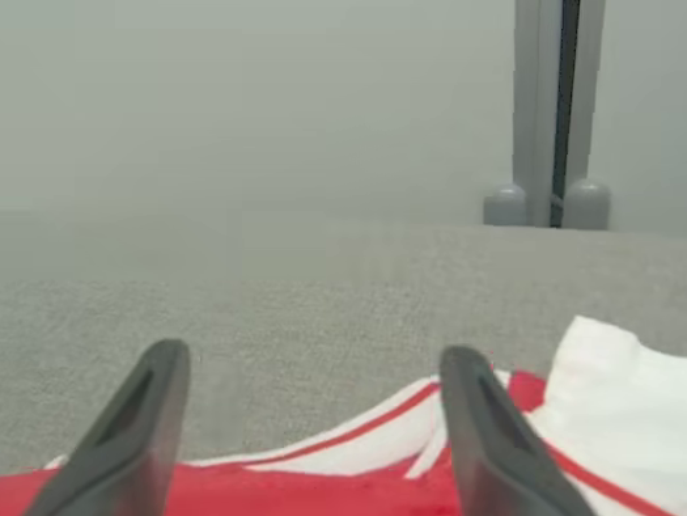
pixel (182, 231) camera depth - 14.5 in
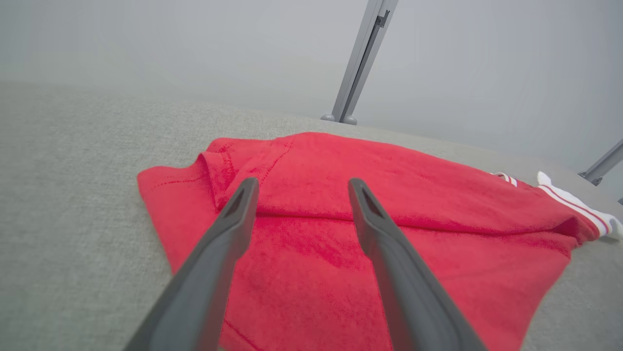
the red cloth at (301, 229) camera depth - 6.7 in
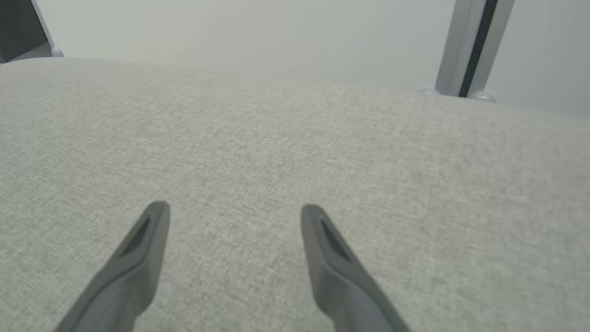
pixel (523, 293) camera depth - 4.6 in
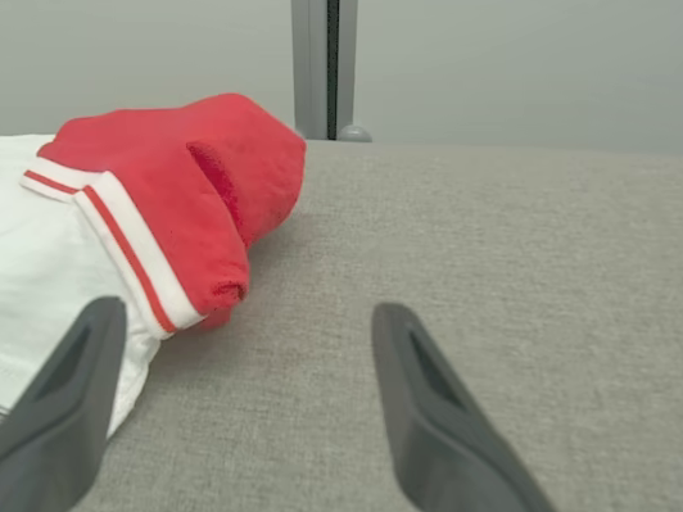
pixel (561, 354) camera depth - 9.3 in
